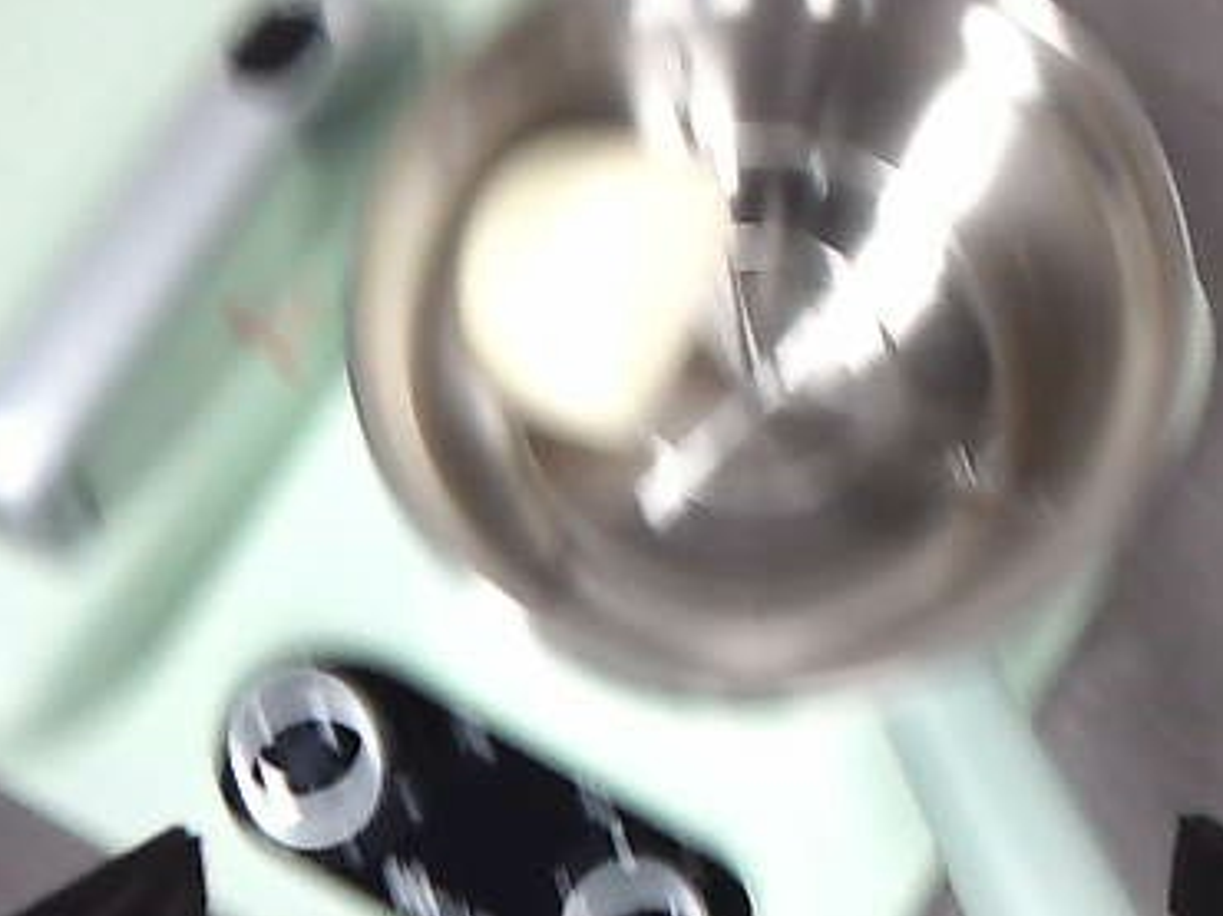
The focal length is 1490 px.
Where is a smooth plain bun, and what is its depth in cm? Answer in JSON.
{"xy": [590, 282], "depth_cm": 29.2}
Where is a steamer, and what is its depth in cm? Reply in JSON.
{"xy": [778, 289], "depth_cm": 31.2}
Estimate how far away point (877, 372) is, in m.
0.314
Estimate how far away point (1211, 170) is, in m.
0.423
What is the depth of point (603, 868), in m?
0.337
